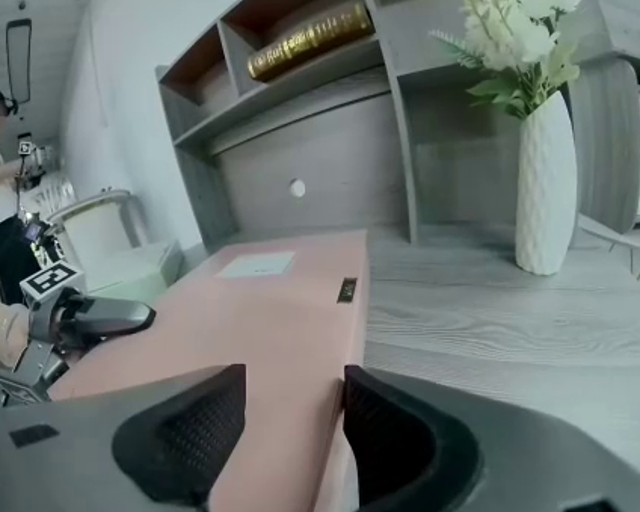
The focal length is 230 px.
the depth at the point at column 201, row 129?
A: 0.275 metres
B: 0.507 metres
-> B
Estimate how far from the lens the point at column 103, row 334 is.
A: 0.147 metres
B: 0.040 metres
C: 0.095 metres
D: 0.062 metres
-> A
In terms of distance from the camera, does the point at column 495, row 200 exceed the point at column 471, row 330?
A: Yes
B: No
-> A
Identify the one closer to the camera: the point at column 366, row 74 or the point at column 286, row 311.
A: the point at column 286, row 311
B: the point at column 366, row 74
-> A
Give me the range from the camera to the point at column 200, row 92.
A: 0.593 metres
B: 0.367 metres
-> A
